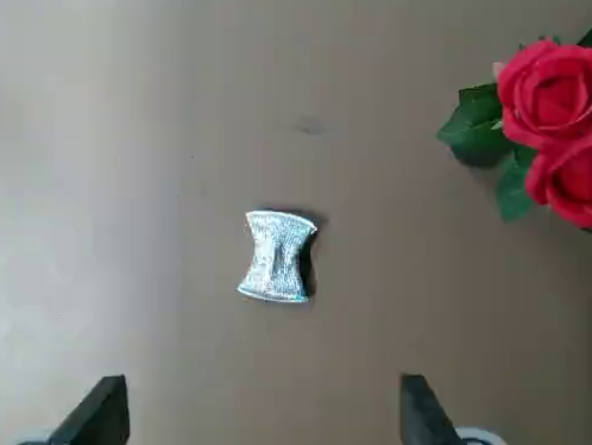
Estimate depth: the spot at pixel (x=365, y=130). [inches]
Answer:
About 23.7 in.
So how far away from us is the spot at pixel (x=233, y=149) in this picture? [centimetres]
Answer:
I'd say 60.7 cm.
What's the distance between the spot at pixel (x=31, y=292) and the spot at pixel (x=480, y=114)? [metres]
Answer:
Roughly 0.602 m.
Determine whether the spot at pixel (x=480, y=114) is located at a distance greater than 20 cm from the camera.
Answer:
Yes.
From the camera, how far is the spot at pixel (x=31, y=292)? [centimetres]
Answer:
The depth is 62.5 cm.
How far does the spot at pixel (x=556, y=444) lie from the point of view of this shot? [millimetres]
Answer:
Roughly 639 mm from the viewpoint.
